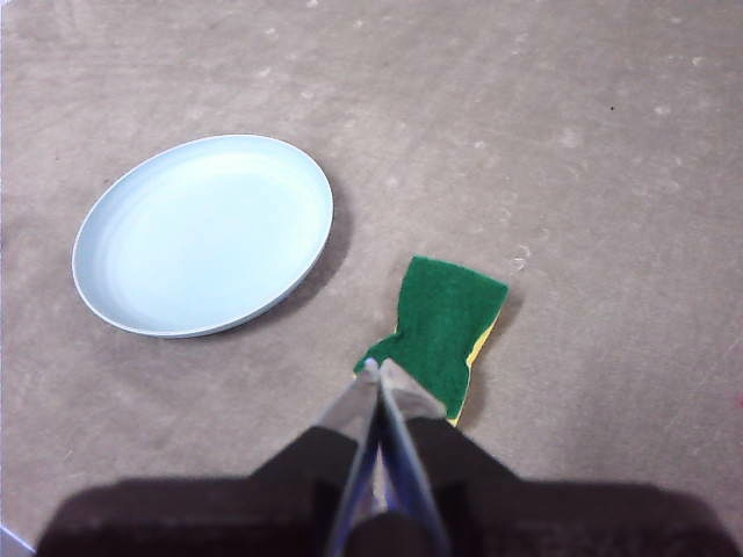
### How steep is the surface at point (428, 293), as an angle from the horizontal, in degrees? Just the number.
16

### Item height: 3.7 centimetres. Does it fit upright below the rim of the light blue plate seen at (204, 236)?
nope

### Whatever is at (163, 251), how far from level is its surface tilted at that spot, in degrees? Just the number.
2

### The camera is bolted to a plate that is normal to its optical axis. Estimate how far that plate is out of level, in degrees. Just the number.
36

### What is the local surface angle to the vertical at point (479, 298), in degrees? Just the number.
65

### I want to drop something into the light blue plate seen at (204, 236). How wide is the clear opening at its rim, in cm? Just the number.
18.9

